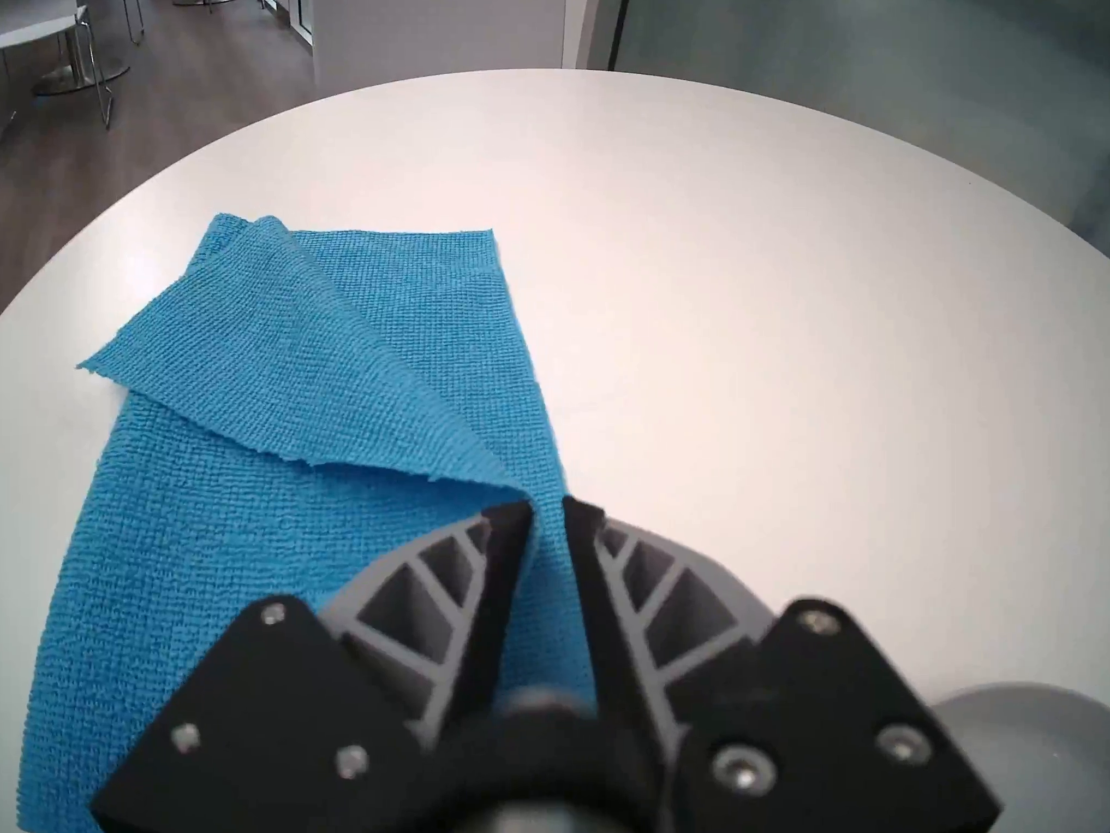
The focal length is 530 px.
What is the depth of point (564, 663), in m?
0.124
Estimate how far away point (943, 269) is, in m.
0.328
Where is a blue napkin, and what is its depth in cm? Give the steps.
Position in the image: (332, 400)
Edges: (62, 563), (547, 417)
Size in pixels = √((547 − 62)² + (563 − 417)²) = 506 px
Physical size ≈ 14.5 cm
Distance from the camera = focal length × physical size ÷ size in pixels = 530 × 14.5 ÷ 506 = 15.2 cm
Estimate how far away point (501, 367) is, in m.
0.196
